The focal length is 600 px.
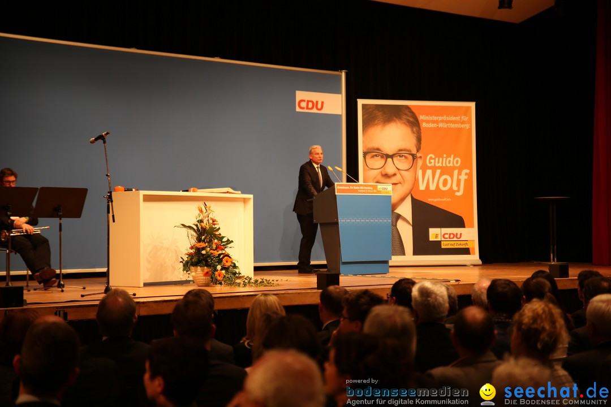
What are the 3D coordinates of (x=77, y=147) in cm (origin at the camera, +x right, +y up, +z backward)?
(-265, 65, -696)

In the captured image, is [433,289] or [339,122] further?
[339,122]

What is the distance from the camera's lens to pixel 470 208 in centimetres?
885

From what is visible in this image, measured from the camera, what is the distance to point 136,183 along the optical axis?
287 inches

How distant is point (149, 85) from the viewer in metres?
7.46

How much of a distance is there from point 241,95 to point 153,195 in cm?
288

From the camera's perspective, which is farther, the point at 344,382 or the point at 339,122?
the point at 339,122

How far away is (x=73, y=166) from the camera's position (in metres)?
6.93

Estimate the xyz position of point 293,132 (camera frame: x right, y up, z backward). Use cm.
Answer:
(-17, 99, -839)

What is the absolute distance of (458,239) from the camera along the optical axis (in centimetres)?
876

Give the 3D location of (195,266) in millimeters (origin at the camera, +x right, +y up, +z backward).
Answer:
(-1006, -577, -5477)

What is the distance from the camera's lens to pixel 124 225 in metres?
5.59

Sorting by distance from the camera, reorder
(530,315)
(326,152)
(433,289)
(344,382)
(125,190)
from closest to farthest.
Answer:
(344,382)
(530,315)
(433,289)
(125,190)
(326,152)

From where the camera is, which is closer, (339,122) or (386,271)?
(386,271)

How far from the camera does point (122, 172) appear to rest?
284 inches

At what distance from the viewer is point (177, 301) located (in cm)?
445

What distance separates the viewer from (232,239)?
6137 millimetres

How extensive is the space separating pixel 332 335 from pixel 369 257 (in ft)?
12.4

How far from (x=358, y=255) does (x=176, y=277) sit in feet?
6.52

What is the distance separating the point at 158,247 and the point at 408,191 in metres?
4.22

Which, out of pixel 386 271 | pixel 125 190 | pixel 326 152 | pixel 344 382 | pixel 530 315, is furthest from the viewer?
pixel 326 152

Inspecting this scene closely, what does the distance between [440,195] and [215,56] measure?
149 inches

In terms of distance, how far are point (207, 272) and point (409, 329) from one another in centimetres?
357
